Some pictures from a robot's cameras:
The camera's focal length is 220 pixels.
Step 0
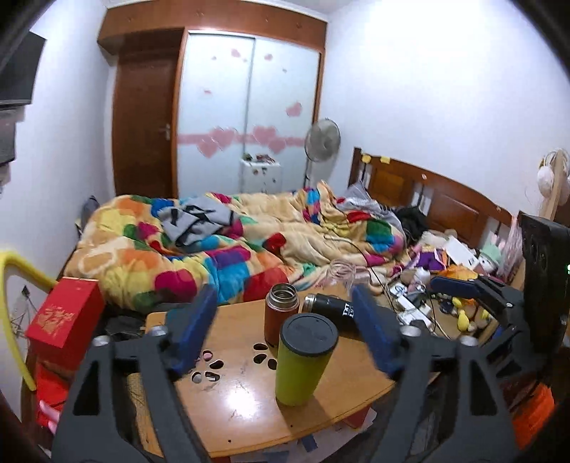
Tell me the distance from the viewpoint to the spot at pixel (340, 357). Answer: approximately 371 mm
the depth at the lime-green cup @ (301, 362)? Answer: approximately 201 mm
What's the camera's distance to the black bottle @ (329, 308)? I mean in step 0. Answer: approximately 429 mm
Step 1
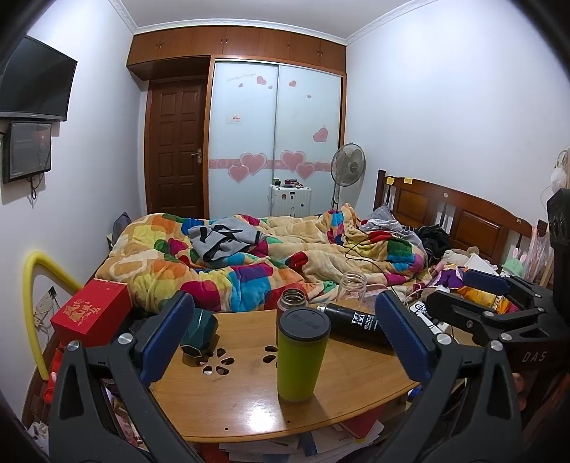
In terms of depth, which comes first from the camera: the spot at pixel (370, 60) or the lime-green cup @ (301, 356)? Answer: the lime-green cup @ (301, 356)
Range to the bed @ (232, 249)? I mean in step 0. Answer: approximately 757 mm
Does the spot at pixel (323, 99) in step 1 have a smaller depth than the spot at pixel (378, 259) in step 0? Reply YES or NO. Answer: NO
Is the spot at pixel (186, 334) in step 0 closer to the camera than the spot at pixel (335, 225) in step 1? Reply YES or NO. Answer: YES
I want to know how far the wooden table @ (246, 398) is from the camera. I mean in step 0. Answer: approximately 276 mm
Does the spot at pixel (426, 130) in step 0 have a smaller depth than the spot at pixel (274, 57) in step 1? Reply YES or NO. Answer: YES
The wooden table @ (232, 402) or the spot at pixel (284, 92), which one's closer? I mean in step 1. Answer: the wooden table @ (232, 402)
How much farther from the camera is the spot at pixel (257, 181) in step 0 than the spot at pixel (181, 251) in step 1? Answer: 916 mm
